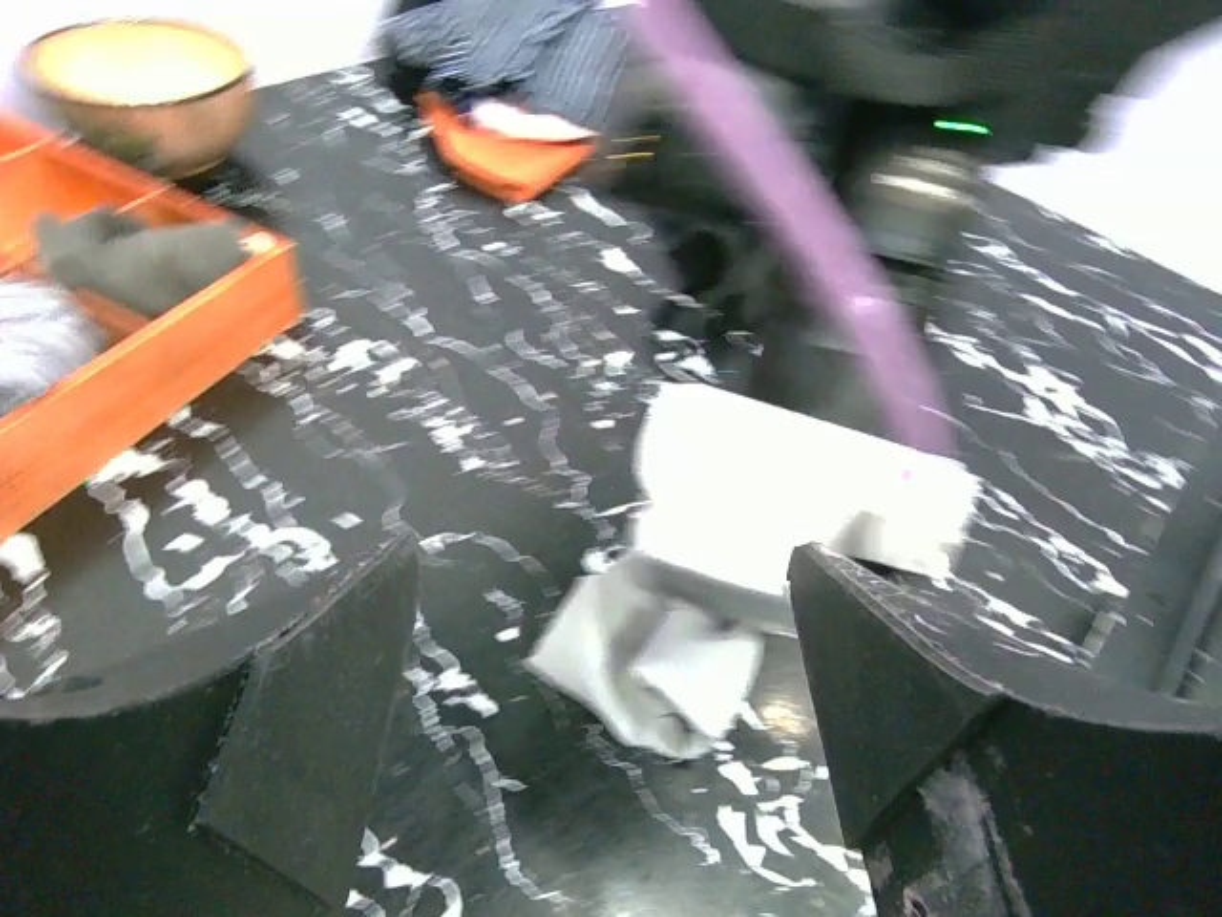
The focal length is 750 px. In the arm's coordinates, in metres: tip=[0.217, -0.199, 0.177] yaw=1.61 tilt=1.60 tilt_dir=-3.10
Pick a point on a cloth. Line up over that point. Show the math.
Cloth: pixel (655, 667)
Going straight down, the gripper lands at: (551, 822)
Error right in the image: about 0.038 m
Error up in the image: about 0.057 m
Image right, in the arm's axes = (cos(yaw), sin(yaw)) = (cos(1.61), sin(1.61)) = (-0.039, 0.999)
Image up, in the arm's axes = (-sin(yaw), cos(yaw)) = (-0.999, -0.039)
Move = error right * image right + error up * image up = 0.038 * (-0.039, 0.999) + 0.057 * (-0.999, -0.039) = (-0.058, 0.036) m
Goal = tip + move = (0.217, -0.199) + (-0.058, 0.036) = (0.159, -0.163) m
Distance to move = sqrt((-0.058)^2 + 0.036^2) = 0.068 m
Lined up already (within 0.02 m)? 0.068 >= 0.02, so no
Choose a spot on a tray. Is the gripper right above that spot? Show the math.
Tray: pixel (163, 362)
Going straight down, the gripper lands at: (551, 822)
Error right in the image: about -0.199 m
Error up in the image: about 0.185 m
Image right, in the arm's axes = (cos(yaw), sin(yaw)) = (cos(1.61), sin(1.61)) = (-0.039, 0.999)
Image up, in the arm's axes = (-sin(yaw), cos(yaw)) = (-0.999, -0.039)
Move = error right * image right + error up * image up = -0.199 * (-0.039, 0.999) + 0.185 * (-0.999, -0.039) = (-0.177, -0.206) m
Goal = tip + move = (0.217, -0.199) + (-0.177, -0.206) = (0.040, -0.405) m
Distance to move = sqrt((-0.177)^2 + (-0.206)^2) = 0.272 m
Lined up (within 0.02 m)? 0.272 >= 0.02, so no
